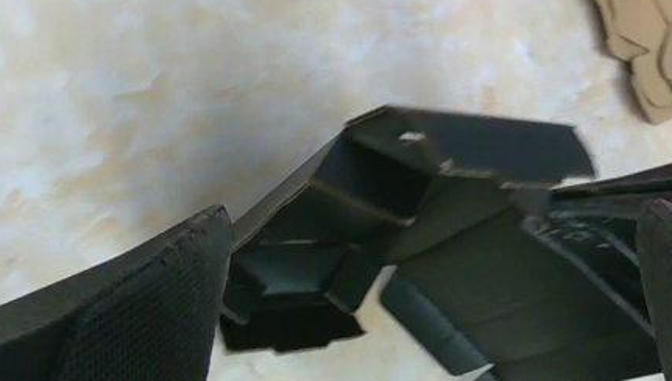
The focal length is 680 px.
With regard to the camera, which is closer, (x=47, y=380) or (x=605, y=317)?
(x=47, y=380)

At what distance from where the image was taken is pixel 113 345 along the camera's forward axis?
99 mm

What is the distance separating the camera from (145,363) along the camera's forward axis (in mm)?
110

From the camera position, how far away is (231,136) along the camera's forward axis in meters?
0.341

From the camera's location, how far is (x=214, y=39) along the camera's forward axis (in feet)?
1.125

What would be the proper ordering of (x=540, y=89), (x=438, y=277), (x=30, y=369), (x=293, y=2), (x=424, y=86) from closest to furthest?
(x=30, y=369)
(x=438, y=277)
(x=293, y=2)
(x=424, y=86)
(x=540, y=89)

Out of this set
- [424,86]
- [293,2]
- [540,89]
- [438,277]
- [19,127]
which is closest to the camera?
[19,127]

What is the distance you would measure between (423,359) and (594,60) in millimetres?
271

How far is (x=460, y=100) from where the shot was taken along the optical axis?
420 millimetres

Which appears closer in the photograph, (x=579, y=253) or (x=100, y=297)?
(x=100, y=297)

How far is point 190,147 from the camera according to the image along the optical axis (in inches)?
13.02

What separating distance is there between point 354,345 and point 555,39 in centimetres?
26.9

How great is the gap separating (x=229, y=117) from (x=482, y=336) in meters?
0.172

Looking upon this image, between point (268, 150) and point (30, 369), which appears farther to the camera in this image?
point (268, 150)

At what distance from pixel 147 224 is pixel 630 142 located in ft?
1.213

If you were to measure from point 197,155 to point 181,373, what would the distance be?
21.7 cm

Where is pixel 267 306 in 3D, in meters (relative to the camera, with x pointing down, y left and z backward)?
(0.054, 0.031, -0.331)

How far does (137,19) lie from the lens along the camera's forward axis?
0.325m

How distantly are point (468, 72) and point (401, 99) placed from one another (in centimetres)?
6.0

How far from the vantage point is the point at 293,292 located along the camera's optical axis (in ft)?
1.118

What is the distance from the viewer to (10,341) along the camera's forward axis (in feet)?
0.265

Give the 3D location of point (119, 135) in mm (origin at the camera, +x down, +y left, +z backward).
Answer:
(-25, 95, -315)

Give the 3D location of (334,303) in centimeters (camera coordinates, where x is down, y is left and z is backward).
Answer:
(5.6, -0.1, -34.8)
